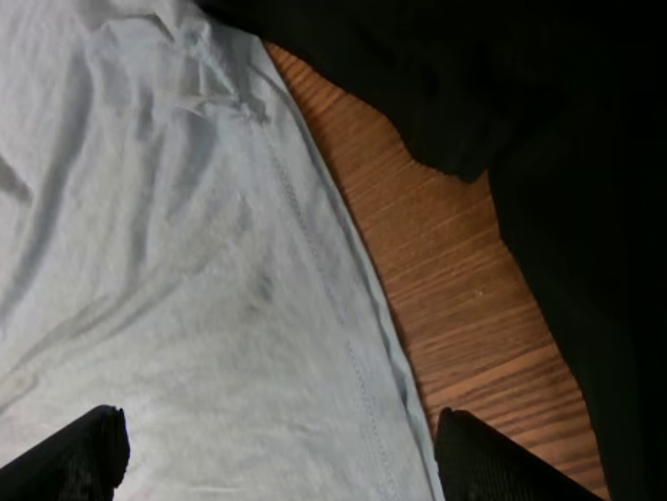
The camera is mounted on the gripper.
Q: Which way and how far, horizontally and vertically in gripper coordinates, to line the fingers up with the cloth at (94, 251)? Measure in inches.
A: left: 4.2 in; down: 1.4 in
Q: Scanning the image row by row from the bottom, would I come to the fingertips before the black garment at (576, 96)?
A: yes
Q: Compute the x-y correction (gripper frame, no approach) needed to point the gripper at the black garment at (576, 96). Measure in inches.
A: right: 3.2 in; up: 2.3 in
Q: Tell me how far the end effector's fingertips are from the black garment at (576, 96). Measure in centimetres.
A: approximately 11.8 cm
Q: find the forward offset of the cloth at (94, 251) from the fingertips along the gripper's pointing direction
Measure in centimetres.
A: approximately 17.1 cm
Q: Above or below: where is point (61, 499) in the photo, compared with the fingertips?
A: below
